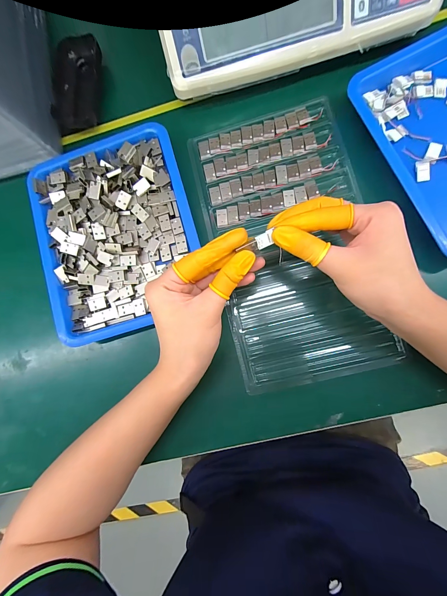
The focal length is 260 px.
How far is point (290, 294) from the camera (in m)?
0.276
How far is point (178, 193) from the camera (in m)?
0.277
